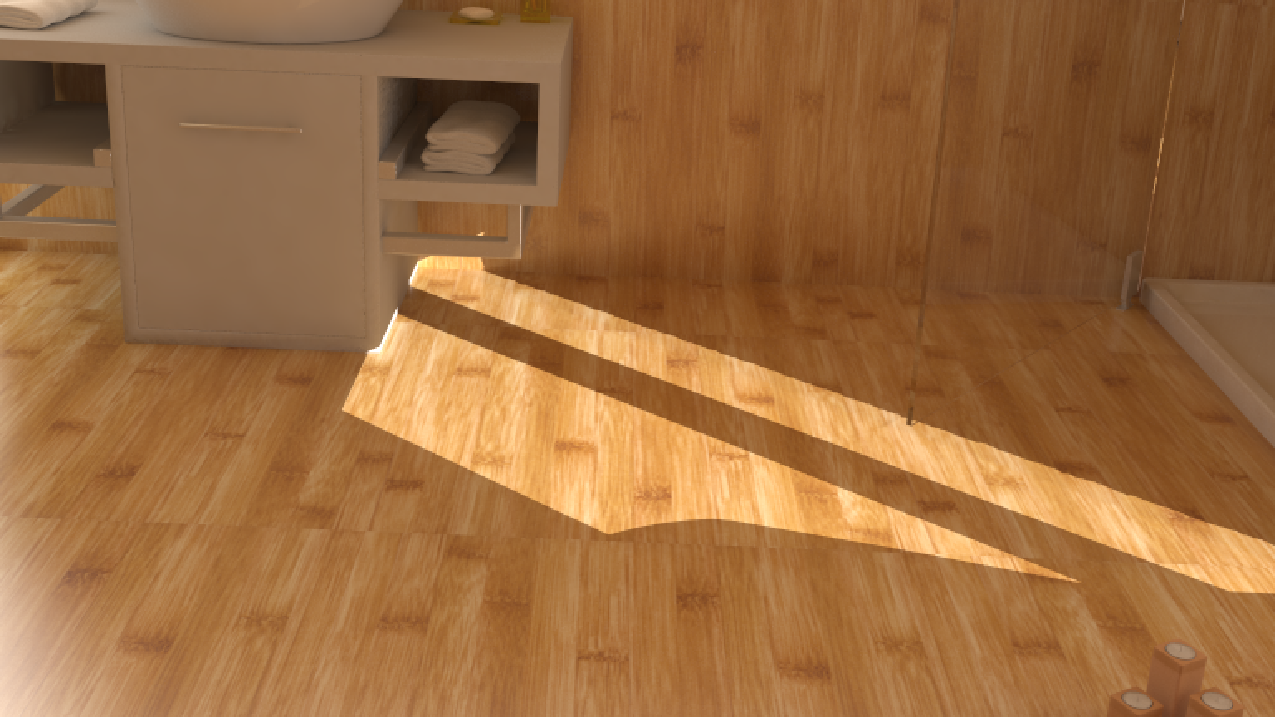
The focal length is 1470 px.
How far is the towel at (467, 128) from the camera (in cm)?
282.9
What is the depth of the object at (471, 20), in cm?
298.4
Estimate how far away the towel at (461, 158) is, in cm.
283.3
